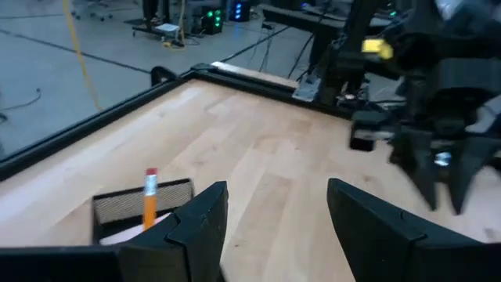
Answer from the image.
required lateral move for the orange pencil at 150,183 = left
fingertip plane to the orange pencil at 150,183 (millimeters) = 58
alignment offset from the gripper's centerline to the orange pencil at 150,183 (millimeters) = left 81, then down 31
